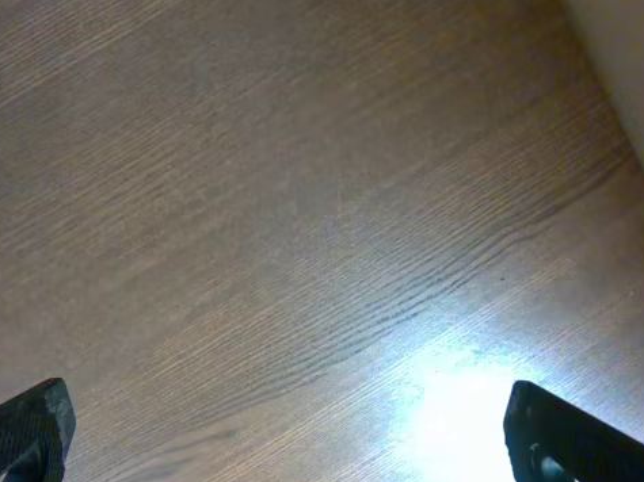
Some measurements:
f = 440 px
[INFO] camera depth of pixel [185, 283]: 299 mm
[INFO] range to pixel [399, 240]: 326 mm
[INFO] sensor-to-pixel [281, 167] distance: 308 mm
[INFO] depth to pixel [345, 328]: 322 mm
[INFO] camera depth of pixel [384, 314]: 327 mm
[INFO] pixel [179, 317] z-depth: 300 mm
